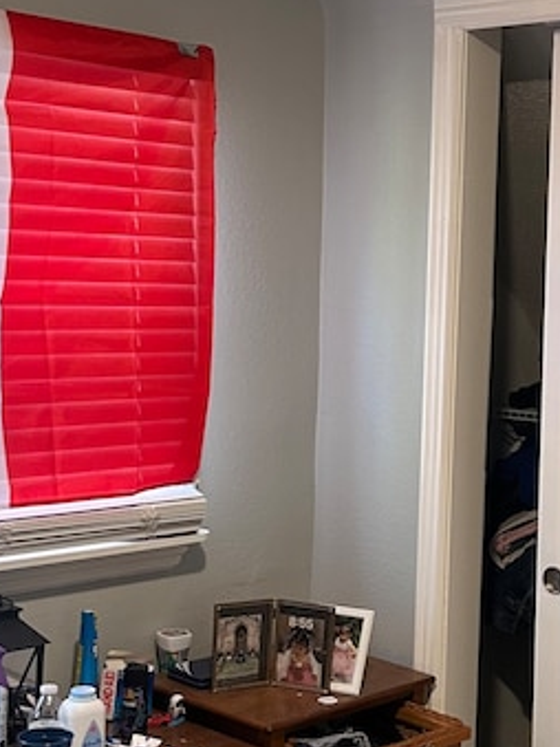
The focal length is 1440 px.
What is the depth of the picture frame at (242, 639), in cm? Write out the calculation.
Endpoints: (242, 600), (238, 687)
Physical size ≈ 18.2 cm
Size in pixels = sqrt((242 - 238)^2 + (687 - 600)^2) = 87 px
Depth = focal length * physical size / size in pixels = 1440 * 18.2 / 87 = 301.2 cm
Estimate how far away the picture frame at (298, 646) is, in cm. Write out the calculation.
Endpoints: (302, 603), (302, 690)
Physical size ≈ 18.3 cm
Size in pixels = 690 - 603 = 87 px
Depth = focal length * physical size / size in pixels = 1440 * 18.3 / 87 = 302.9 cm
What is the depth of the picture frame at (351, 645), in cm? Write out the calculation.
Endpoints: (354, 607), (346, 696)
Physical size ≈ 18.8 cm
Size in pixels = sqrt((354 - 346)^2 + (696 - 607)^2) = 89 px
Depth = focal length * physical size / size in pixels = 1440 * 18.8 / 89 = 304.2 cm
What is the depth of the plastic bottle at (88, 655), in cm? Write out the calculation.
Endpoints: (90, 611), (86, 686)
Physical size ≈ 14.6 cm
Size in pixels = sqrt((90 - 86)^2 + (686 - 611)^2) = 75 px
Depth = focal length * physical size / size in pixels = 1440 * 14.6 / 75 = 280.3 cm
